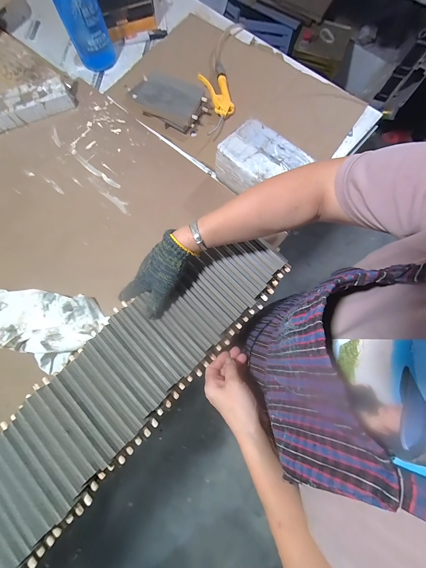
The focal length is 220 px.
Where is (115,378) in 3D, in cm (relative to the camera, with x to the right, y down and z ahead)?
(-15.7, 15.2, 35.9)

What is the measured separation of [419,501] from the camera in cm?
13.0

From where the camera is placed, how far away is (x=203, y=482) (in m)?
1.182

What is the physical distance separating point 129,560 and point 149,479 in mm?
336

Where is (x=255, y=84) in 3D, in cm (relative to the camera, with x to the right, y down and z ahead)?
(13.5, -64.1, 71.8)

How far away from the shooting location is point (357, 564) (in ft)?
0.511

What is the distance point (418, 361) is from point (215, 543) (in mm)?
1617

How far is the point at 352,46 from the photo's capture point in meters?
1.335

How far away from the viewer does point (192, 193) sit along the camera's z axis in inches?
21.14

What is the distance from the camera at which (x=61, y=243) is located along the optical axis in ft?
1.706

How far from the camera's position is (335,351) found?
0.209 metres

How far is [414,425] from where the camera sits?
0.499 ft

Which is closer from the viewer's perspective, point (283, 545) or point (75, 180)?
point (283, 545)

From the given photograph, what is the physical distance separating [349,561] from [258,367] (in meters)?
0.224

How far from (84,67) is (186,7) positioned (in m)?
0.431

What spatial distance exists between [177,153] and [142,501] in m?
1.641

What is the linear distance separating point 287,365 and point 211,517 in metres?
1.475

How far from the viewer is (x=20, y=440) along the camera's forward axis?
1.108ft

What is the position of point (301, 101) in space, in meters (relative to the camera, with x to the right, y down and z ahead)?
(0.269, -0.554, 0.676)

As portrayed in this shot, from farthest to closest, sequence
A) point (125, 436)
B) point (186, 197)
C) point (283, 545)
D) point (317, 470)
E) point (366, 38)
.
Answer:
point (366, 38), point (186, 197), point (125, 436), point (283, 545), point (317, 470)

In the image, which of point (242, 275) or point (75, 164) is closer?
point (242, 275)

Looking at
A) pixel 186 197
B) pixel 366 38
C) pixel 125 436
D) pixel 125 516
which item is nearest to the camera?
pixel 125 436
